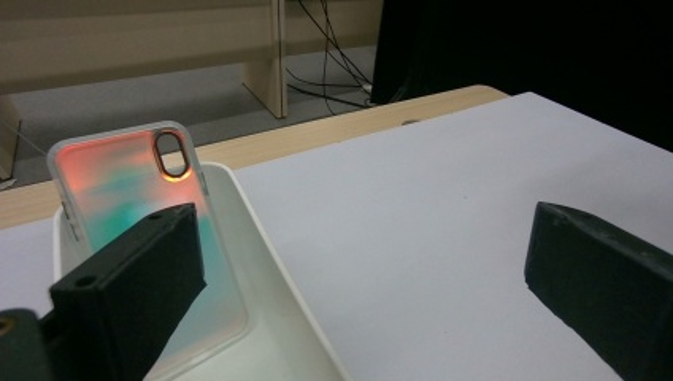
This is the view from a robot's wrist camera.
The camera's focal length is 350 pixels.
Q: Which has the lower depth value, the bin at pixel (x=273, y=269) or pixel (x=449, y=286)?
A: the bin at pixel (x=273, y=269)
